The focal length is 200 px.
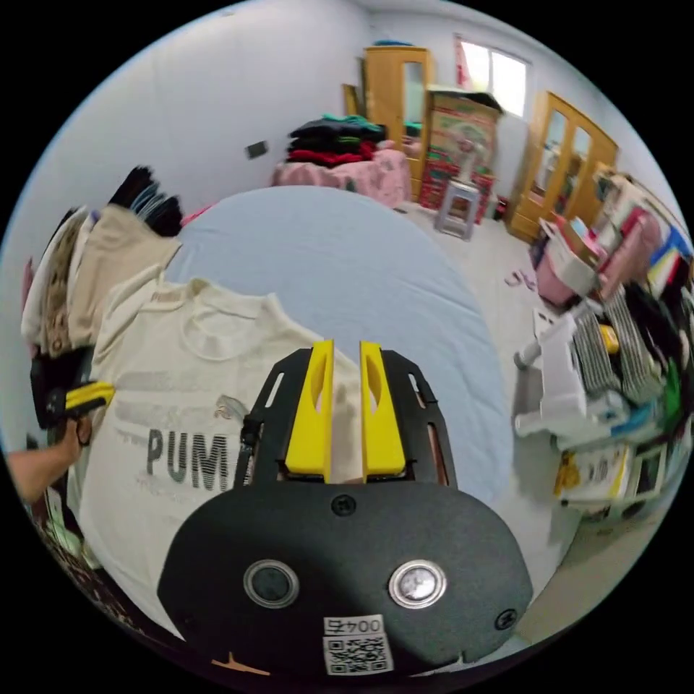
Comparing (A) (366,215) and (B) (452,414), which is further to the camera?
(A) (366,215)

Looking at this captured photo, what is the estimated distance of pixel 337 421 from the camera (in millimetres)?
207

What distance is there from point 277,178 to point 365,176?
61.8 centimetres

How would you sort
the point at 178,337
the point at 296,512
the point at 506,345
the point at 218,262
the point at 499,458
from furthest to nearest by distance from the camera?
the point at 506,345 → the point at 218,262 → the point at 178,337 → the point at 499,458 → the point at 296,512

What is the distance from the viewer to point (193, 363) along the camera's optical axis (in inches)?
9.98

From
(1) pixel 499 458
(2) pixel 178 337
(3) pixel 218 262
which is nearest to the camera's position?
(1) pixel 499 458

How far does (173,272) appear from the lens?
0.38m

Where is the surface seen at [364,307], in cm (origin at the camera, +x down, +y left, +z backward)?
(-6.5, -2.7, -28.0)

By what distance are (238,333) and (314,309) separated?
0.12m

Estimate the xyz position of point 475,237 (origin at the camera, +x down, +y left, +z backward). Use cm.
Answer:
(-124.7, -139.1, -170.8)

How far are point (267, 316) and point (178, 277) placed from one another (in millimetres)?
341

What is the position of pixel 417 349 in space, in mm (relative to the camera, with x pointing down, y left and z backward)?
(-5, -90, -246)

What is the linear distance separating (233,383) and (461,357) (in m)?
0.30

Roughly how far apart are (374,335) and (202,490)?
0.30m

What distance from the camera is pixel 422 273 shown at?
30.9cm

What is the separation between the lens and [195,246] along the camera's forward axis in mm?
433

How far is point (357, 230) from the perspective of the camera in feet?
1.24

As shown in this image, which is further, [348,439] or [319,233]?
[319,233]

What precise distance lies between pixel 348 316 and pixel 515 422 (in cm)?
125.0

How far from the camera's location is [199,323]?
0.29m

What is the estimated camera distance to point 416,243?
350mm

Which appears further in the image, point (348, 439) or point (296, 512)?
point (348, 439)

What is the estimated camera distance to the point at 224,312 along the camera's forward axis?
29.4cm
